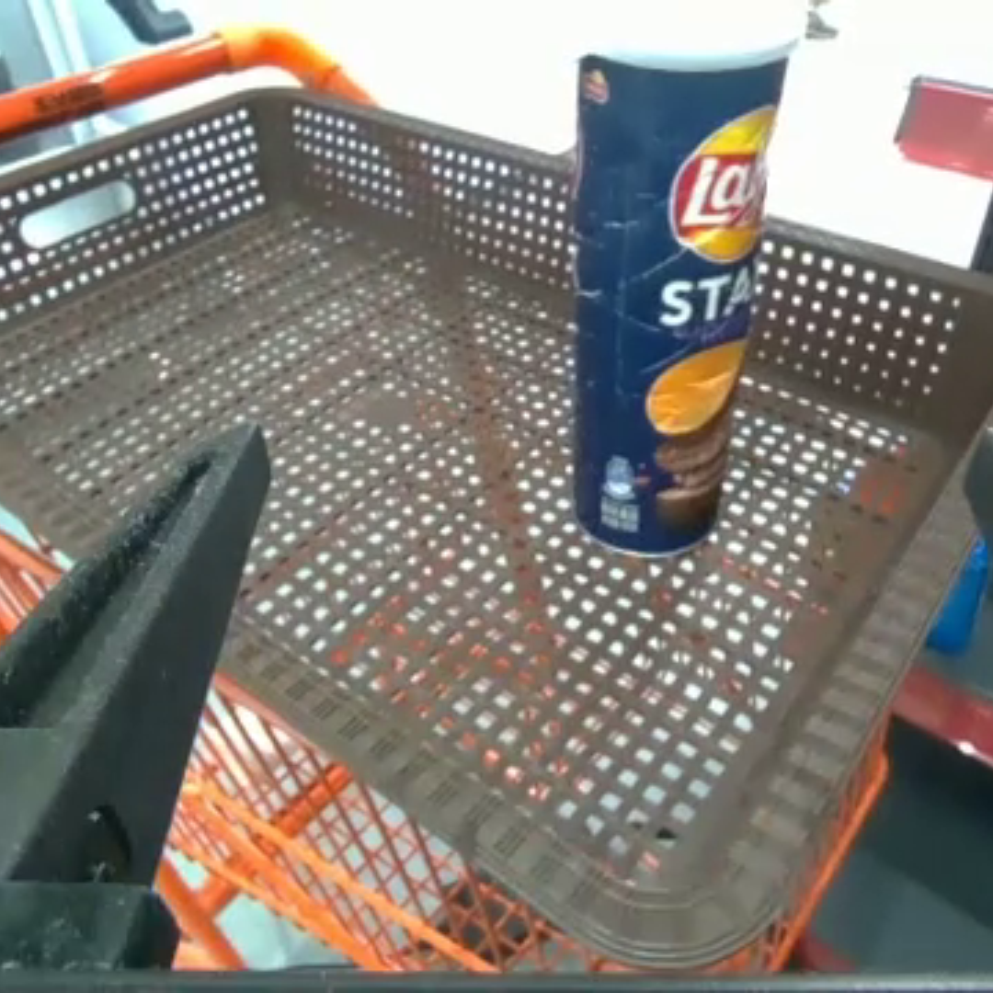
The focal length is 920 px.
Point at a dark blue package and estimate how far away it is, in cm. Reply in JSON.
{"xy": [671, 122], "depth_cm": 25.7}
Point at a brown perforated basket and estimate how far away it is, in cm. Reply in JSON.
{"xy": [605, 707], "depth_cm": 32.8}
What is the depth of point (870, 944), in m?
0.92
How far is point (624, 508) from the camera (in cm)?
36.4
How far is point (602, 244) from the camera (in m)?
0.29
